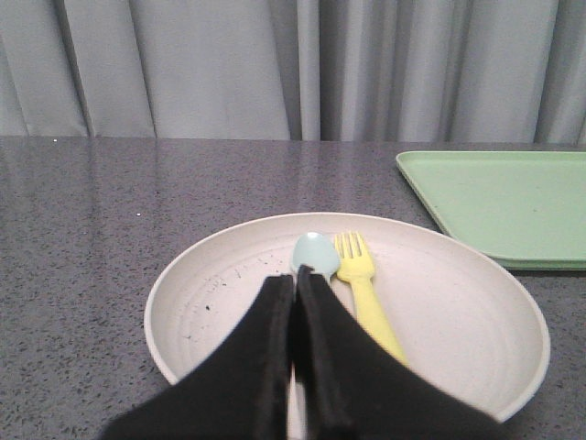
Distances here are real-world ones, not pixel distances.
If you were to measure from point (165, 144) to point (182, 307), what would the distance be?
404mm

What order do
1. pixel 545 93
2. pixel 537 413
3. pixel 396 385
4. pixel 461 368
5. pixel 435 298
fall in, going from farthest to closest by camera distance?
pixel 545 93 > pixel 435 298 > pixel 461 368 > pixel 537 413 > pixel 396 385

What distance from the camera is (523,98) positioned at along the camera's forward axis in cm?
62.3

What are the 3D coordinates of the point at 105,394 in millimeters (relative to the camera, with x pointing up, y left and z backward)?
(-89, 86, -208)

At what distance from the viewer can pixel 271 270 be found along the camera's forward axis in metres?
0.30

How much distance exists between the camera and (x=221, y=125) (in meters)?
0.64

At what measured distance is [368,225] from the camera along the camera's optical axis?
12.84 inches

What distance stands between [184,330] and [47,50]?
518 millimetres

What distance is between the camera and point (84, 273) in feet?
1.00

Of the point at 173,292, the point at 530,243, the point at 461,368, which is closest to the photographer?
the point at 461,368

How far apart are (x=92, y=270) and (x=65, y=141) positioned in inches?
15.23

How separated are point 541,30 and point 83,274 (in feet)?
1.97

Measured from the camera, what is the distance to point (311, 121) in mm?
632

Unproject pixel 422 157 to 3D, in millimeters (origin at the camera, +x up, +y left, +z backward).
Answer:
(51, -154, -538)

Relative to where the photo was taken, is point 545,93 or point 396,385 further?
point 545,93

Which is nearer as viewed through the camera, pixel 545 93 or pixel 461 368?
pixel 461 368

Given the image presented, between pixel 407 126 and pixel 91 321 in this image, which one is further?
pixel 407 126

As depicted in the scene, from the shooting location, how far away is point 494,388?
0.675 ft

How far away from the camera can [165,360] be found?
19.5 cm

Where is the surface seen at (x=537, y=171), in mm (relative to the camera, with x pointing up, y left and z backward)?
(31, -271, -503)

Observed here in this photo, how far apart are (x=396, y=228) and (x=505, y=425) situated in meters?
0.15

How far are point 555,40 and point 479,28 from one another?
10.0cm

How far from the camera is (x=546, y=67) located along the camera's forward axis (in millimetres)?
608
